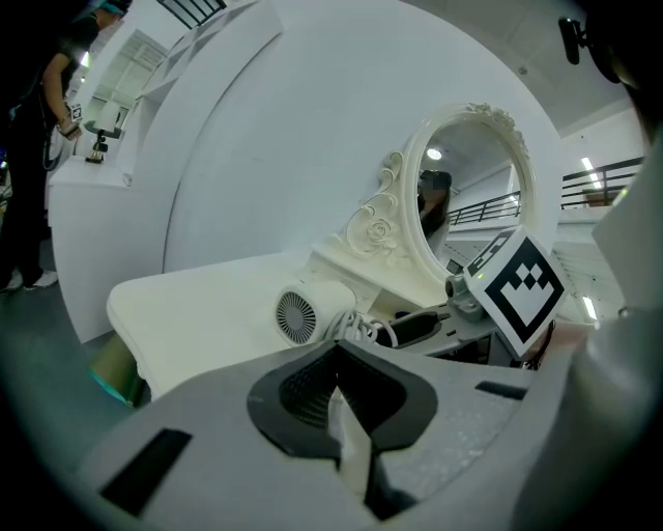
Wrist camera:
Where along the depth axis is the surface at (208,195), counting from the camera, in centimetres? 51 cm
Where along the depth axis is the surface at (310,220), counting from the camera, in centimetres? 46 cm
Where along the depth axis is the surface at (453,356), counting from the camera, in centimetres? 10 cm
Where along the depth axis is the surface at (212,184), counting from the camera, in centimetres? 50 cm
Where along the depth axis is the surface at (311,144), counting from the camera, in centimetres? 42 cm
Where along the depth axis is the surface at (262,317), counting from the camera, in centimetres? 20 cm
